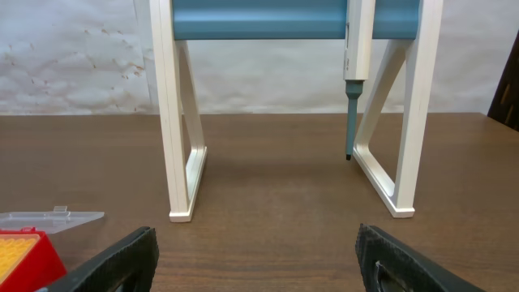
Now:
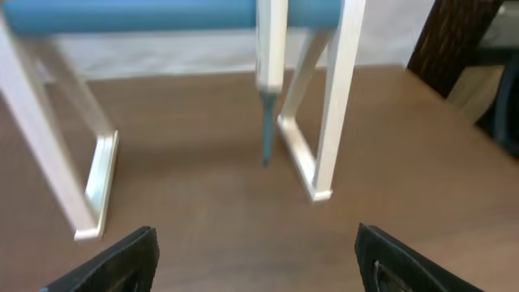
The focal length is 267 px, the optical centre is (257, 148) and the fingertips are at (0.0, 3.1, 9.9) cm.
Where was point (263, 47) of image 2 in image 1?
[353, 46]
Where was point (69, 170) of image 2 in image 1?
[182, 157]
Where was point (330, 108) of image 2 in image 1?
[410, 114]
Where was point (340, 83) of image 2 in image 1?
[420, 88]
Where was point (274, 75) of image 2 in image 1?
[363, 69]
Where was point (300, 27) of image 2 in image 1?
[381, 40]
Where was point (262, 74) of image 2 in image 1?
[351, 69]
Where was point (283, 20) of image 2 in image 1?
[370, 17]
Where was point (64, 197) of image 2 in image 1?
[172, 179]
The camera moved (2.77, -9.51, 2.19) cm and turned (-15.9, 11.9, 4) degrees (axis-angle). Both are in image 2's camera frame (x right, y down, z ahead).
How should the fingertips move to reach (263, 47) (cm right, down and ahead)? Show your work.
In image 1: (353, 46)
Lens distortion: small
Without the rotation = (353, 46) rotated by (15.9, -11.9, -4) degrees = (293, -49)
Disparity in y = -49 - 47 = -96 px
Pixels from centre = -49 - 148 = -197 px
Depth = (focal length · move down - pixels from centre · move ahead) / disparity = (267 · (-9.51) - (-197) · 2.19) / (-96) = (-2539.17 - (-431.43)) / (-96) = -2107.74 / (-96) = 22.0 cm
Right of the camera = (x - centre x) · depth / focal length = (263 - 257) · 22.0 / 267 = 0.5 cm
Down from the camera = (y - centre y) · depth / focal length = (47 - 148) · 22.0 / 267 = -8.3 cm
Offset = (right, down, depth) - fingertips = (0.5, -8.3, 22.0) - (0.0, 3.1, 9.9) = (0.5, -11.4, 12.1) cm
Between the fingers? no
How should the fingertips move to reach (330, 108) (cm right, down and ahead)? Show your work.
In image 1: (410, 114)
Lens distortion: small
Without the rotation = (410, 114) rotated by (15.9, -11.9, -4) degrees = (347, 32)
Disparity in y = 32 - 108 = -76 px
Pixels from centre = 32 - 148 = -116 px
Depth = (focal length · move down - pixels from centre · move ahead) / disparity = (267 · (-9.51) - (-116) · 2.19) / (-76) = (-2539.17 - (-254.04)) / (-76) = -2285.13 / (-76) = 30.1 cm
Right of the camera = (x - centre x) · depth / focal length = (330 - 257) · 30.1 / 267 = 8.2 cm
Down from the camera = (y - centre y) · depth / focal length = (108 - 148) · 30.1 / 267 = -4.5 cm
Offset = (right, down, depth) - fingertips = (8.2, -4.5, 30.1) - (0.0, 3.1, 9.9) = (8.2, -7.6, 20.2) cm
Between the fingers? no
